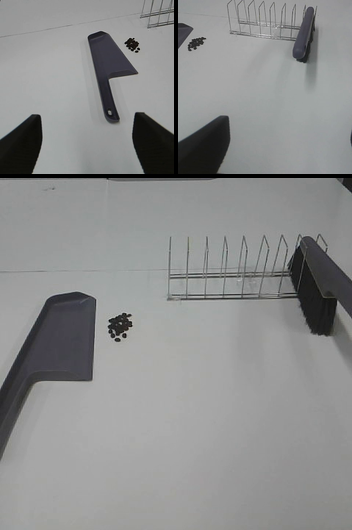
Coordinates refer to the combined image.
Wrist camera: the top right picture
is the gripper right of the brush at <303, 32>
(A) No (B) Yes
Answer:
A
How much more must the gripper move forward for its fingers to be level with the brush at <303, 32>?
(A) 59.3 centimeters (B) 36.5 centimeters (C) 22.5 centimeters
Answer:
B
